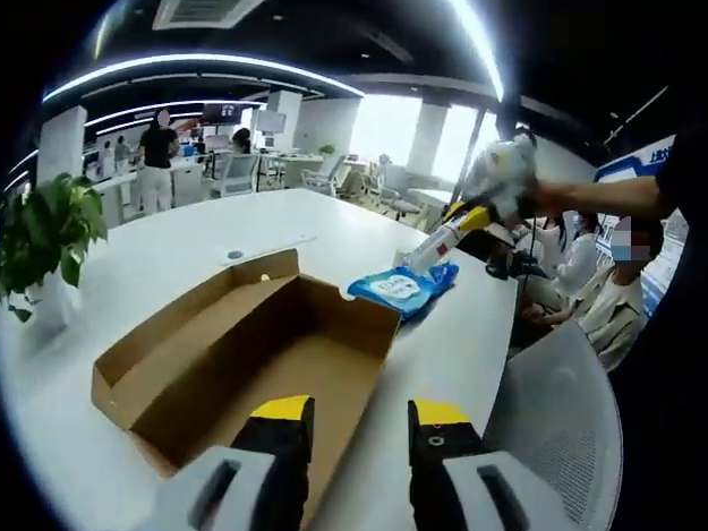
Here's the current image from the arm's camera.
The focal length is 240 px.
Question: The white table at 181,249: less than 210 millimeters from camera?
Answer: no

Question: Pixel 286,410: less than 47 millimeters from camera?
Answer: no

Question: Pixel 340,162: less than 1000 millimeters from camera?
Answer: no

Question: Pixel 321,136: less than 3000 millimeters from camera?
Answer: no

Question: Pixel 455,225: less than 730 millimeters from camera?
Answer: yes

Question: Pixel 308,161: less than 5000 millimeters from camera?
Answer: yes

